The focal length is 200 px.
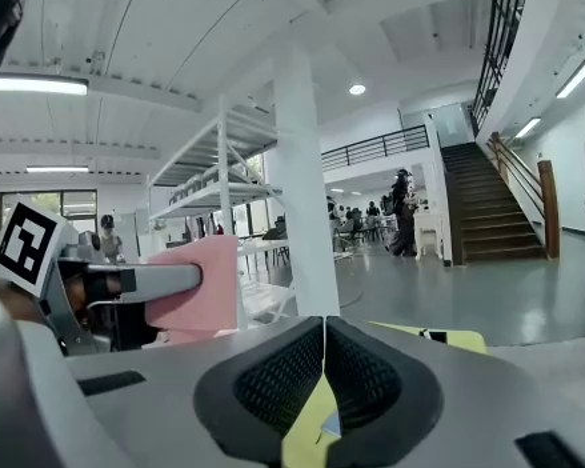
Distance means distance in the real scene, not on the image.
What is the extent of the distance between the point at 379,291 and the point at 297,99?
6.804 ft

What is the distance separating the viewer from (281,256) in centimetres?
443.6

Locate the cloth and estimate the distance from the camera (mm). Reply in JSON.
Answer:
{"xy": [217, 284], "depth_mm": 177}

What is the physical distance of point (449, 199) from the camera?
2174 millimetres

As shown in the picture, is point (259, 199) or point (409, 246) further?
point (409, 246)

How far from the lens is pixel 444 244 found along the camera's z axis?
2.373 meters

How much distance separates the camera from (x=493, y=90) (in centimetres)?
218.1

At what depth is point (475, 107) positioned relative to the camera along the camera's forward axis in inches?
134.09

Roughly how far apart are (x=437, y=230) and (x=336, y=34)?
9.969 ft

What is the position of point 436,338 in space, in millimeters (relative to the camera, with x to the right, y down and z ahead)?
(432, 336, 497)

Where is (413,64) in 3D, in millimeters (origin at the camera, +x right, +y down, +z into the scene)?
(3226, -4717, 3837)

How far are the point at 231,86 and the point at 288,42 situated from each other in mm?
825

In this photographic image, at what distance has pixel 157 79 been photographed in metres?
1.717

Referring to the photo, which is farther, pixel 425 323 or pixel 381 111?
pixel 381 111

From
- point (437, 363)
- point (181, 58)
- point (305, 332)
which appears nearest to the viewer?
point (437, 363)

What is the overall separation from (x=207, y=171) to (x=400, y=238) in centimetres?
324.1

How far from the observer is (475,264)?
2.031 metres

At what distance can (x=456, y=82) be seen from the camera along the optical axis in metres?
3.459
